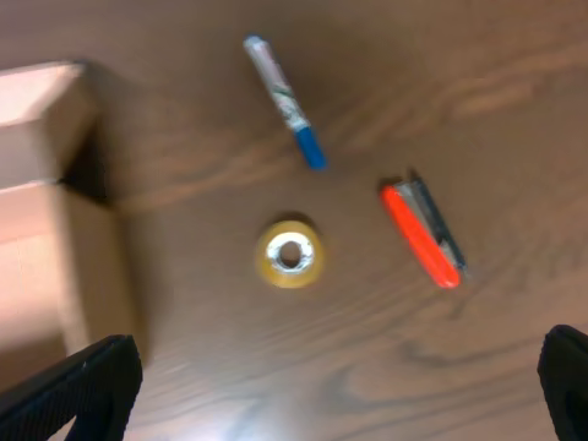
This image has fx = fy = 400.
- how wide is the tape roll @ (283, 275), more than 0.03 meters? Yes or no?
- yes
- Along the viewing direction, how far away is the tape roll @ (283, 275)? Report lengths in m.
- approximately 0.333 meters
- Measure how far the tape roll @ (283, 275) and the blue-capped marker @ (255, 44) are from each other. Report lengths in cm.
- approximately 21.0 centimeters
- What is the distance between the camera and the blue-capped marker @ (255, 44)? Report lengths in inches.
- approximately 14.3 inches
